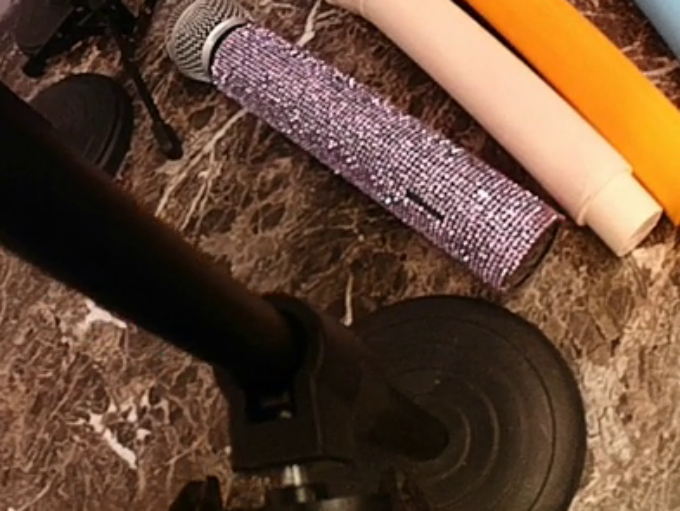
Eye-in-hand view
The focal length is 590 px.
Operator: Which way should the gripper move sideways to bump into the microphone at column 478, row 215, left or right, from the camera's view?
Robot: right
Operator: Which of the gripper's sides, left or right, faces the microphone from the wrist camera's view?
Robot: right
